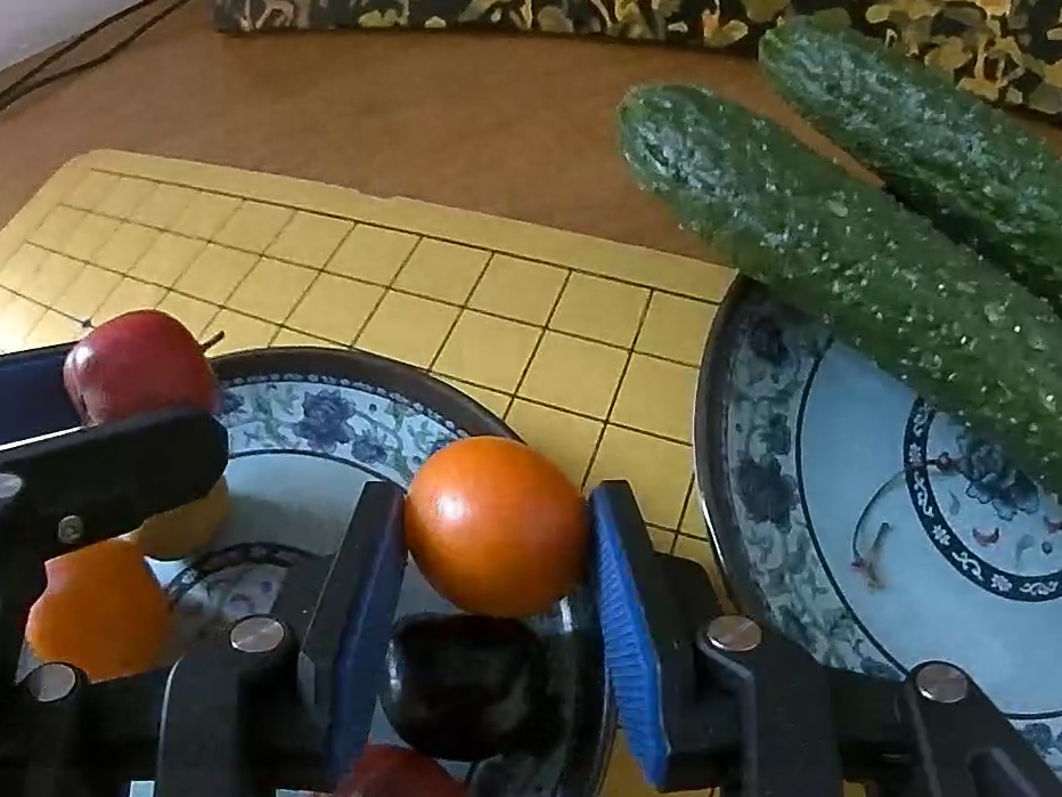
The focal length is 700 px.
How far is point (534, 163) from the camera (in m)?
0.233
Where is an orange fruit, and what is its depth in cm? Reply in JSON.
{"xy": [496, 525], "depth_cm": 10.6}
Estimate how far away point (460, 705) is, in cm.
10.2
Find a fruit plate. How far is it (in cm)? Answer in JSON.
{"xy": [875, 530], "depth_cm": 13.3}
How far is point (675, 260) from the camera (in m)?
0.196
